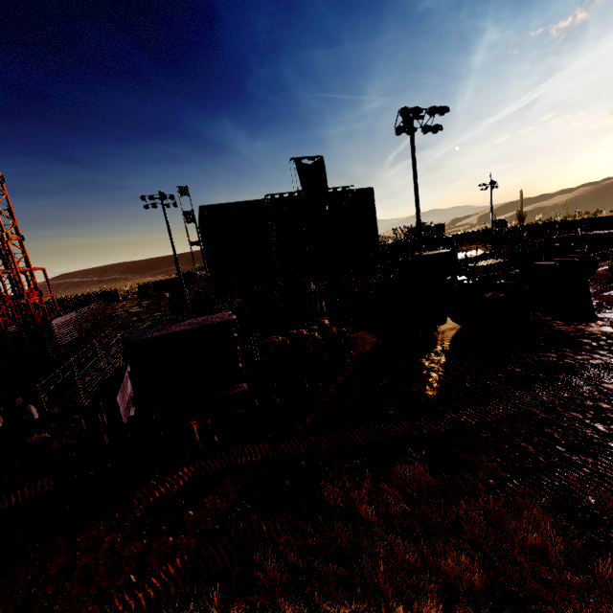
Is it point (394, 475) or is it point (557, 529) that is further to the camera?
point (394, 475)

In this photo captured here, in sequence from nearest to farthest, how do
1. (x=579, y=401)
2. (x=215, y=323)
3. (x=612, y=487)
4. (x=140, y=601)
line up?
1. (x=140, y=601)
2. (x=612, y=487)
3. (x=579, y=401)
4. (x=215, y=323)

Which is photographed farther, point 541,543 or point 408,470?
point 408,470

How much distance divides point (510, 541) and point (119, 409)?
35.9 ft

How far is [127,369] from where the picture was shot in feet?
43.2

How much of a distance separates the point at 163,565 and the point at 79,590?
1.47 m

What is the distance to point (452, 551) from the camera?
530 cm

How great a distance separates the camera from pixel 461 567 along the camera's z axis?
4.82m

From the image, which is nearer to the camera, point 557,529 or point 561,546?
point 561,546

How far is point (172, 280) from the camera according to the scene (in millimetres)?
61719

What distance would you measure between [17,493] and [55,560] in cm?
369

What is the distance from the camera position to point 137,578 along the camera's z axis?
5.70m

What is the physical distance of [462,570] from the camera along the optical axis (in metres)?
4.81

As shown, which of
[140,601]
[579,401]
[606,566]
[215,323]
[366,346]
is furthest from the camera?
[366,346]

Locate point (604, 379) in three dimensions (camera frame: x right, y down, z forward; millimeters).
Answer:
(9263, 2275, 9516)

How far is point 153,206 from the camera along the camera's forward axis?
2534cm

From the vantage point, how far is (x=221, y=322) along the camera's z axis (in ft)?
40.3

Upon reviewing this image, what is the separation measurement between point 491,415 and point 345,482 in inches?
185

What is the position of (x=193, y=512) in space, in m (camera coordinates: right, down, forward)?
(-2.56, 4.69, 6.96)

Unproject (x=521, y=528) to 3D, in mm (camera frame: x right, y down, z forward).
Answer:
(3749, 3866, 5344)

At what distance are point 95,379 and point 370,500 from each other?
16.7 m

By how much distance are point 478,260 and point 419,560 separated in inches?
1917

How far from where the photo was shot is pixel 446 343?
562 inches
